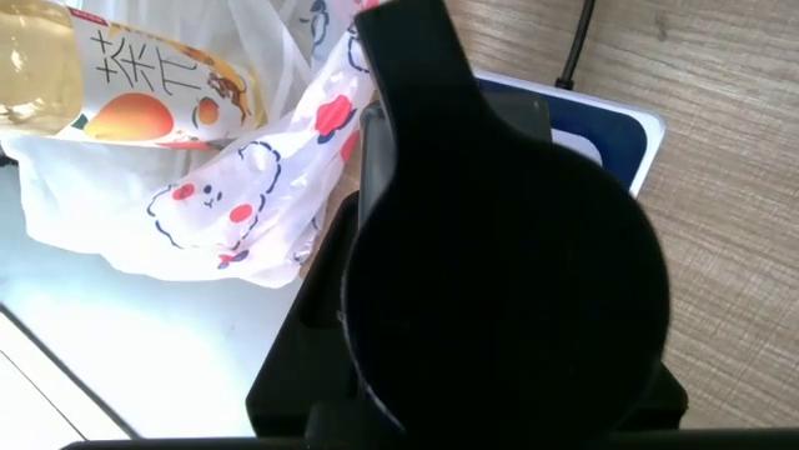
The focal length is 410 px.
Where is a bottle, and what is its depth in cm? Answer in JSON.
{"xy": [106, 83], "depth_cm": 20.8}
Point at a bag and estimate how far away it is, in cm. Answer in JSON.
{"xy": [187, 216], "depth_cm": 25.5}
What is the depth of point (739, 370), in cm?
19.2
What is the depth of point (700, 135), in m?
0.195
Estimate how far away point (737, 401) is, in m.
0.193
